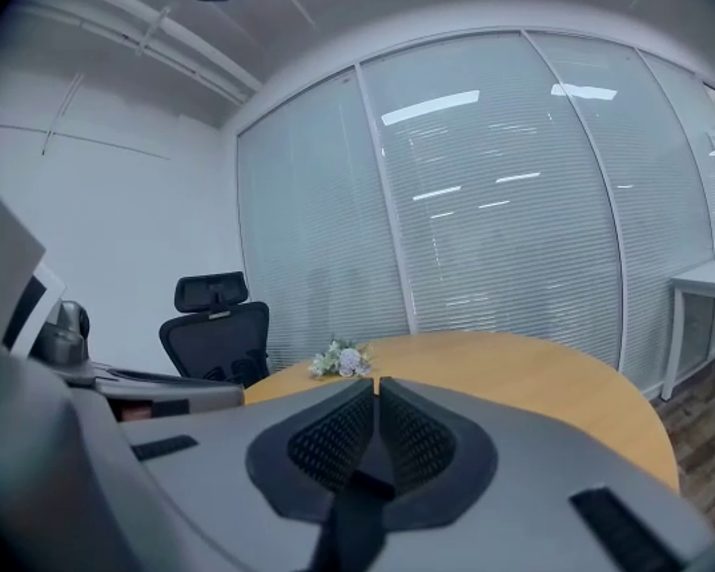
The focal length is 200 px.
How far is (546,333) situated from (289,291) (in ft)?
4.29

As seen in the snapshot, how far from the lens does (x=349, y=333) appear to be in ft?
3.33

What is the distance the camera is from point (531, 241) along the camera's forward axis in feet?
2.11

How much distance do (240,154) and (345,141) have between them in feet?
2.98

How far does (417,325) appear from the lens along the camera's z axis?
2.854 ft

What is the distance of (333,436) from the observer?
7.5 cm

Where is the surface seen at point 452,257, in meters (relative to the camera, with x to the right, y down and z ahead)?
(0.396, -0.121, 0.786)

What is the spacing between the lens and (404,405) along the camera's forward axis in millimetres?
84

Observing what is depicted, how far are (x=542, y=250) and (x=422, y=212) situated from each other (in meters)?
0.54

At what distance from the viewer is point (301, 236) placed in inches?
42.54

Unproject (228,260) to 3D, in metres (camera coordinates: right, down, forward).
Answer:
(-0.908, -0.178, 1.302)

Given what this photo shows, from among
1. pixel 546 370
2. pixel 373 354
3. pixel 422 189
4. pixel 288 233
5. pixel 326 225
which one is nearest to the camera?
pixel 546 370

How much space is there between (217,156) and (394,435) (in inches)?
82.07

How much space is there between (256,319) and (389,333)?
24.79 inches

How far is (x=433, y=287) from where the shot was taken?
830 mm

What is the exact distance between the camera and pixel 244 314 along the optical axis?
33.20 inches

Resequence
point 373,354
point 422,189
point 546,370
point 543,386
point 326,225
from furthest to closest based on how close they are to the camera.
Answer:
point 326,225 → point 422,189 → point 373,354 → point 546,370 → point 543,386

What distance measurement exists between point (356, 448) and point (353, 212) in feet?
3.17

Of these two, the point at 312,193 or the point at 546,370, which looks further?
the point at 312,193

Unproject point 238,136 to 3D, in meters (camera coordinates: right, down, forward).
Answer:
(-0.955, -1.161, 1.263)

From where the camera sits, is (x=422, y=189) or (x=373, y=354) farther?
(x=422, y=189)

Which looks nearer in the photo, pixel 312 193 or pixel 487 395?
pixel 487 395

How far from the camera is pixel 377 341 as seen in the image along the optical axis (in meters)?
0.84
